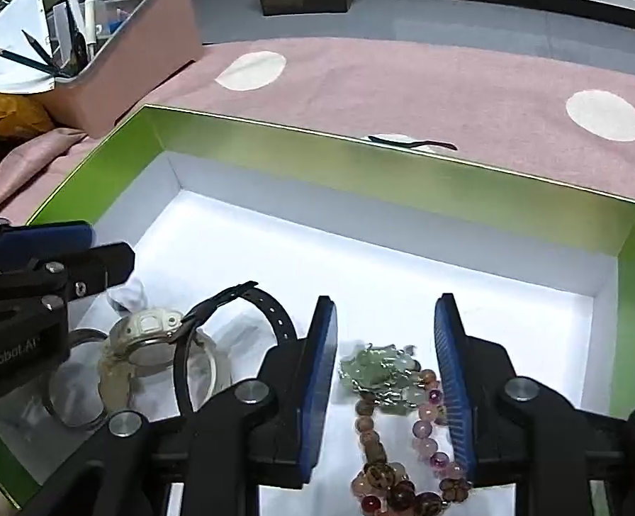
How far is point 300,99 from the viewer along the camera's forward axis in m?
0.35

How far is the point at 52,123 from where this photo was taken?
389 millimetres

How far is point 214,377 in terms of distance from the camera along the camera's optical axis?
0.641 ft

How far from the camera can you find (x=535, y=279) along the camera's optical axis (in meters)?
0.20

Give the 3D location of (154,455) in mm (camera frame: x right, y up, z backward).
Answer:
(-31, -37, -72)

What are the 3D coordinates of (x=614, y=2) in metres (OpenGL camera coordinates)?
(1.072, 0.923, -1.122)

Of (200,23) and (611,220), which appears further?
(200,23)

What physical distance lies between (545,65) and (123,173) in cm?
35.1

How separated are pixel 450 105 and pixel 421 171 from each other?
0.16 meters

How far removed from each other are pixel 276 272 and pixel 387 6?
1567 millimetres

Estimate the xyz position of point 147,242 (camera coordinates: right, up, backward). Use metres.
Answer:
(-0.111, 0.007, -0.270)

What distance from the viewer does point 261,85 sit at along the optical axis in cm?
36.7

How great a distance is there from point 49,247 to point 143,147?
0.11 m

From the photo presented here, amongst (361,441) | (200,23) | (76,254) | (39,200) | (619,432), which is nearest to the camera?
(619,432)

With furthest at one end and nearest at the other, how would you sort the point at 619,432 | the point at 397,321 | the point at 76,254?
1. the point at 397,321
2. the point at 76,254
3. the point at 619,432

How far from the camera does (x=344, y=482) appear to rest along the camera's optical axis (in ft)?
0.55

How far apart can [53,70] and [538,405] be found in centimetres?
42.4

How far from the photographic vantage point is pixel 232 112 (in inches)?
13.71

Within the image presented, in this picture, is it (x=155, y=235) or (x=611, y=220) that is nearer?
(x=611, y=220)

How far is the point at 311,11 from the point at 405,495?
1.70 metres

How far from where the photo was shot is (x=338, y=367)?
0.20 metres

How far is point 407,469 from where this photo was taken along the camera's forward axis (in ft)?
0.55

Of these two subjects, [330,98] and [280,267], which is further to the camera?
[330,98]
